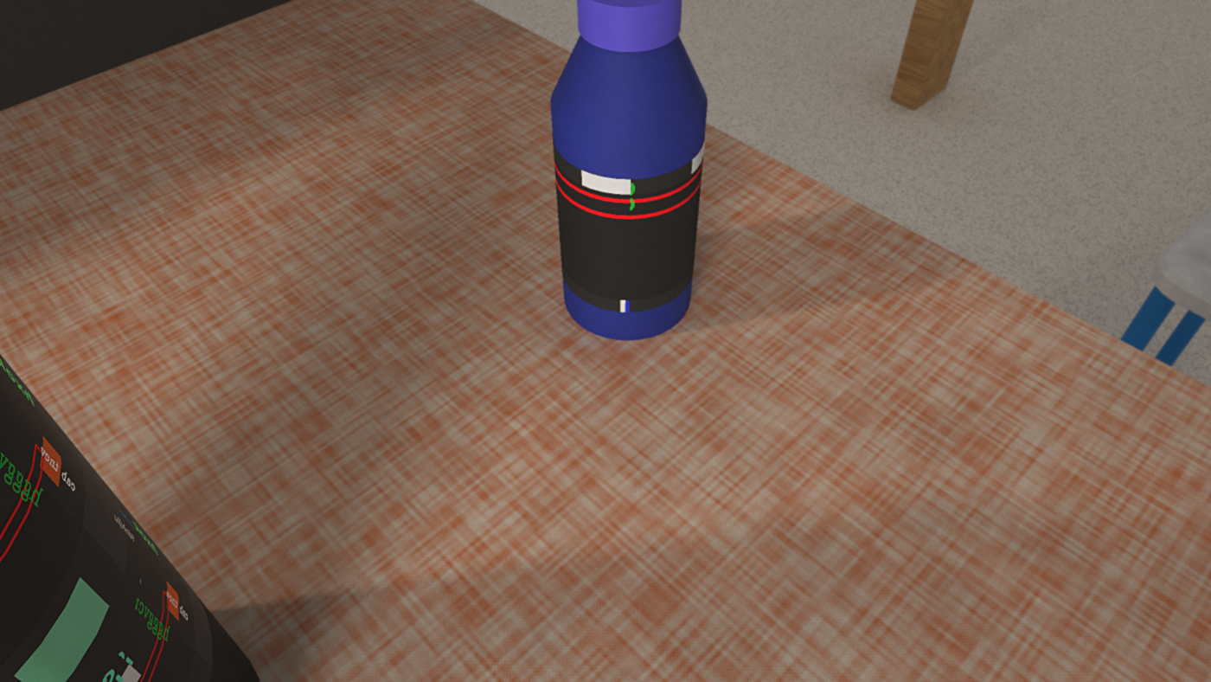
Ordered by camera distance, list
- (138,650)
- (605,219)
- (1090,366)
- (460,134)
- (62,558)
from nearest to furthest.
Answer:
1. (62,558)
2. (138,650)
3. (605,219)
4. (1090,366)
5. (460,134)

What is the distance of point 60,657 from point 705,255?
255mm

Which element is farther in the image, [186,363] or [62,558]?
[186,363]

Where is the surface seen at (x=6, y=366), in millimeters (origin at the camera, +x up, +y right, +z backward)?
(-4, -98, -138)

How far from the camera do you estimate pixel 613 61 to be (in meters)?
0.240

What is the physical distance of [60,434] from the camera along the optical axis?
0.151 m

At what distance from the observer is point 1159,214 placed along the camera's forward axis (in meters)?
1.719

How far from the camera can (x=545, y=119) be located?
1.343ft

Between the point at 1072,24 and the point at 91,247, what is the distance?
2.523m

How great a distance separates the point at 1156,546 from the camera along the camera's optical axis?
252 millimetres

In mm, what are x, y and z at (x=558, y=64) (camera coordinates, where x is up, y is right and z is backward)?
(145, -25, -444)

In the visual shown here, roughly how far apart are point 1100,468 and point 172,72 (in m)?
0.460

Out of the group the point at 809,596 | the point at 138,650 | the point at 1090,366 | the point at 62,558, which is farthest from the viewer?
the point at 1090,366

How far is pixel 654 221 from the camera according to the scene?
0.271m

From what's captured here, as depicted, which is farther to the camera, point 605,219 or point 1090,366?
point 1090,366

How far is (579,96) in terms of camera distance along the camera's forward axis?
0.249 m

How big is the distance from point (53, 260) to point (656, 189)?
0.255 meters

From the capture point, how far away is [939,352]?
12.00 inches

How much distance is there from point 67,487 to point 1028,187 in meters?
1.945

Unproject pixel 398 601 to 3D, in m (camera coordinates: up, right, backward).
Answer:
(-0.075, -0.060, -0.243)

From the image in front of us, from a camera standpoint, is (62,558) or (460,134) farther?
(460,134)

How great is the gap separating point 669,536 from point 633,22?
149 mm

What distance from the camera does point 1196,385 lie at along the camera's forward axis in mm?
293
